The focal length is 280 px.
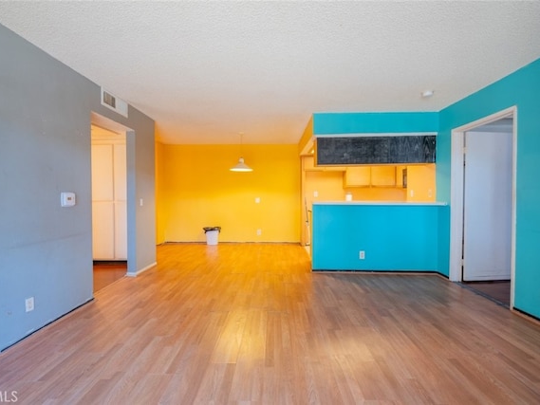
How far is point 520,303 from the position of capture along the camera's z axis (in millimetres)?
2795

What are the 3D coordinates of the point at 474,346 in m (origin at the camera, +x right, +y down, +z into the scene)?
(1.59, 1.13, 2.18)

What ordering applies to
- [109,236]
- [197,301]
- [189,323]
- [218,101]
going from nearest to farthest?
[189,323] < [197,301] < [218,101] < [109,236]

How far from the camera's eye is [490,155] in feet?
12.4

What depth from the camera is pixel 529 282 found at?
8.91ft

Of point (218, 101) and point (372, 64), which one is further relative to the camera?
point (218, 101)

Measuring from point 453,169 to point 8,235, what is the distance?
4924 millimetres

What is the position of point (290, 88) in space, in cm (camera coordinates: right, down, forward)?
(24, -134, 327)

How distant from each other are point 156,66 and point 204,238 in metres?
4.97

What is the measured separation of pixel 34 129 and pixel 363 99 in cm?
361

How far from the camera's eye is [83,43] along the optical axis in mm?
2299

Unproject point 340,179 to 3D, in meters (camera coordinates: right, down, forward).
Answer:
(1.74, -0.57, 6.91)

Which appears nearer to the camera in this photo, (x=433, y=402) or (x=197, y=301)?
(x=433, y=402)

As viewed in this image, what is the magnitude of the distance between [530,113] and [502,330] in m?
2.05

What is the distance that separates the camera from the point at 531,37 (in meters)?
2.25

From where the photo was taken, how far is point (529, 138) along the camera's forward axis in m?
2.73

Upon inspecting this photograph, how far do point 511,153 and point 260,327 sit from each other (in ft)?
13.2

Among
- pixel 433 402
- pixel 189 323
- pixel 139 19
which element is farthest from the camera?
pixel 189 323

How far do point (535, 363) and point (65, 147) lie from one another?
429 centimetres

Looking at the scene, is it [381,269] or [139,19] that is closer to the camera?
[139,19]

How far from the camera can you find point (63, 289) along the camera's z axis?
2.68 metres

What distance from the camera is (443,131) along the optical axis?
4.09m

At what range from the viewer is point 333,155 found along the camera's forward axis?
438 cm
